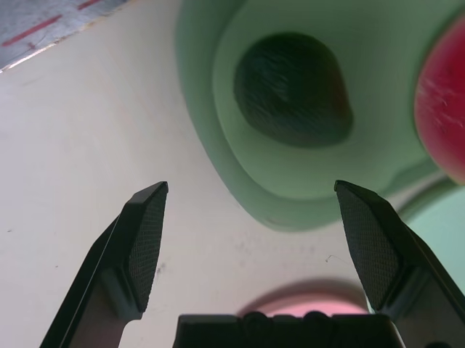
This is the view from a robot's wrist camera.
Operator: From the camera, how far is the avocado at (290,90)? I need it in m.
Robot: ~0.197 meters.
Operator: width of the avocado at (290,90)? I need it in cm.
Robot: ~7.5 centimeters.
